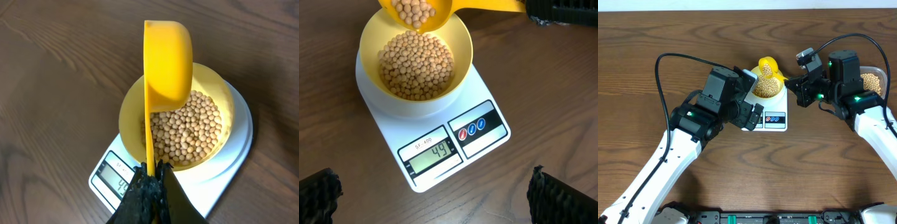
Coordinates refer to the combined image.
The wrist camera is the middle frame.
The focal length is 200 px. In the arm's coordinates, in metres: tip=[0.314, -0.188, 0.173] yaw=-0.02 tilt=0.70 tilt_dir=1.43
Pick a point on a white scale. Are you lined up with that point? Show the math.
White scale: pixel (440, 143)
Spot straight below the gripper: (422, 170)
Offset right in the picture ≈ 0.022 m
Offset up in the picture ≈ 0.032 m
Picture right, in the arm's axes = (cos(yaw), sin(yaw)) = (cos(-0.02), sin(-0.02)) = (1.000, -0.020)
Picture up, in the arm's axes = (-sin(yaw), cos(yaw)) = (0.020, 1.000)
Move = offset right * picture right + offset up * picture up = 0.022 * (1.000, -0.020) + 0.032 * (0.020, 1.000) = (0.023, 0.032) m
Target = tip + move = (0.314, -0.188) + (0.023, 0.032) = (0.337, -0.156) m
Distance to move = sqrt(0.023^2 + 0.032^2) = 0.039 m
Lined up (within 0.02 m)? 0.039 >= 0.02, so no
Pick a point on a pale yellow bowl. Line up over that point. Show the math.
Pale yellow bowl: pixel (415, 62)
Spot straight below the gripper: (422, 170)
Offset right in the picture ≈ -0.011 m
Offset up in the picture ≈ 0.123 m
Picture right, in the arm's axes = (cos(yaw), sin(yaw)) = (cos(-0.02), sin(-0.02)) = (1.000, -0.020)
Picture up, in the arm's axes = (-sin(yaw), cos(yaw)) = (0.020, 1.000)
Move = offset right * picture right + offset up * picture up = -0.011 * (1.000, -0.020) + 0.123 * (0.020, 1.000) = (-0.009, 0.123) m
Target = tip + move = (0.314, -0.188) + (-0.009, 0.123) = (0.305, -0.065) m
Distance to move = sqrt((-0.009)^2 + 0.123^2) = 0.123 m
Lined up before moving (within 0.02 m)? 0.123 >= 0.02, so no
